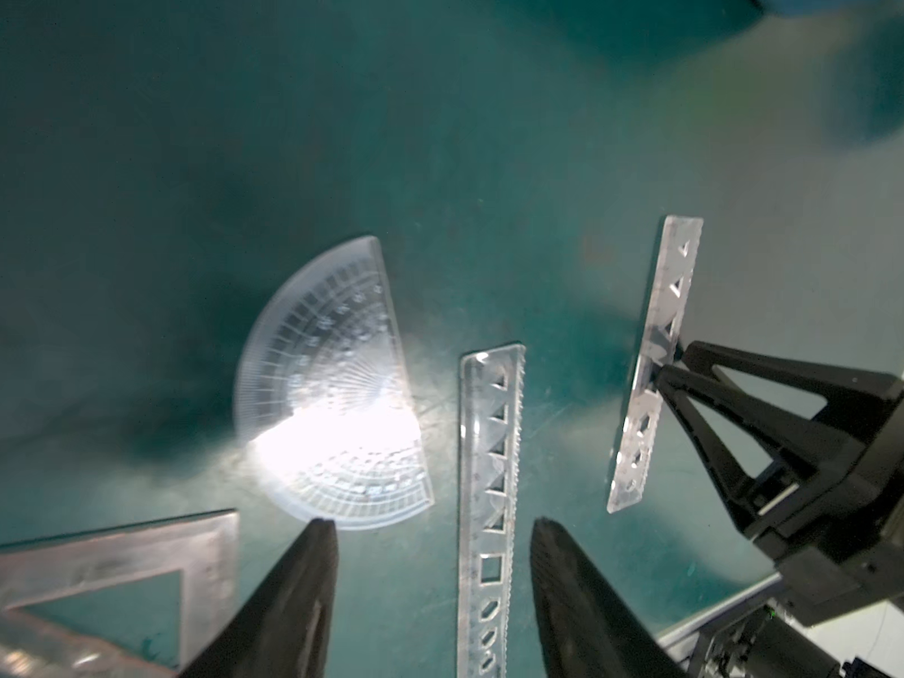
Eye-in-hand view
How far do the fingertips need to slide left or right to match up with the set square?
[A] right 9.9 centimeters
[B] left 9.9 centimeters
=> B
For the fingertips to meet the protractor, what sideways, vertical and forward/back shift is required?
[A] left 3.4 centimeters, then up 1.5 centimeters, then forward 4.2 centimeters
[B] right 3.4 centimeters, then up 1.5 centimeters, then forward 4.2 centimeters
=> A
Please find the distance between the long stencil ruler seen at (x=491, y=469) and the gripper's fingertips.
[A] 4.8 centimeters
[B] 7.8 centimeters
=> B
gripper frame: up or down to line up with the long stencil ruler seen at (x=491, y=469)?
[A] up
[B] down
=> B
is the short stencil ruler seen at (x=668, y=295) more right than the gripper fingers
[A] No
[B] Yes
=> B
